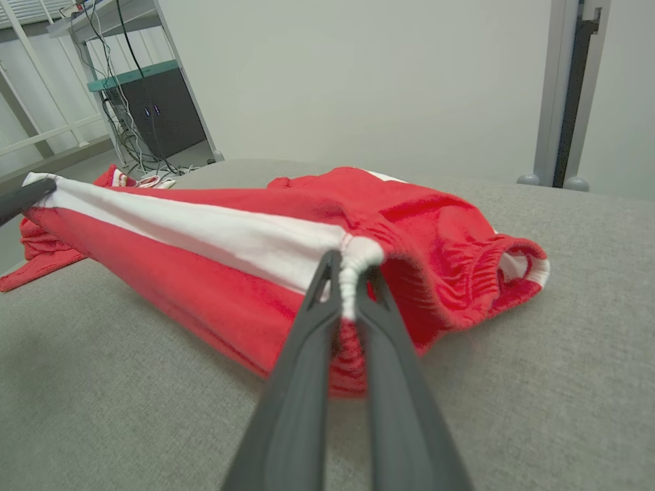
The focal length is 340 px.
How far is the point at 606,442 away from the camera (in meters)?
0.134

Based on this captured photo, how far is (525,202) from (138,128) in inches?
78.04

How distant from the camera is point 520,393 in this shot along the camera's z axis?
16.1 cm

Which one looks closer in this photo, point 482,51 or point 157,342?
point 157,342

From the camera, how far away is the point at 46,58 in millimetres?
2065

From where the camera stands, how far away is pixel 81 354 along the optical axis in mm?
271

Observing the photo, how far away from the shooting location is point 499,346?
185 mm

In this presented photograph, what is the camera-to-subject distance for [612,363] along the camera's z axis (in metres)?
0.161

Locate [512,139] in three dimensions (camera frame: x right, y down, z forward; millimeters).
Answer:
(337, -194, 582)

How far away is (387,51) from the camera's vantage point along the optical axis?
636 mm

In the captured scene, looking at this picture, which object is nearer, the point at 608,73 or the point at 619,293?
the point at 619,293

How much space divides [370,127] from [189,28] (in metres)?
0.612

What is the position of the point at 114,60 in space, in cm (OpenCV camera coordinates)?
(-98.4, -85.7, 157.8)

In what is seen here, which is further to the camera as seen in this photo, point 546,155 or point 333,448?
point 546,155

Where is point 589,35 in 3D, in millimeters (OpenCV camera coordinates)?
(387, -313, 451)

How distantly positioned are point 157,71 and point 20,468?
6.491 feet

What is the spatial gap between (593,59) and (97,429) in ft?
2.331

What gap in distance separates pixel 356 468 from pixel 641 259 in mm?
236

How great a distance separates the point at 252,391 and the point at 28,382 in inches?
7.72

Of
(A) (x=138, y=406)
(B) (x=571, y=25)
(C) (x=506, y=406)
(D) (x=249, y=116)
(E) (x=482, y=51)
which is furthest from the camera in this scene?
(D) (x=249, y=116)

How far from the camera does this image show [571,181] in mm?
560

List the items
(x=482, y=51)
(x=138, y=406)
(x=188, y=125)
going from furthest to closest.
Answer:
(x=188, y=125), (x=482, y=51), (x=138, y=406)

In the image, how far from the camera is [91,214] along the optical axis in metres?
0.227
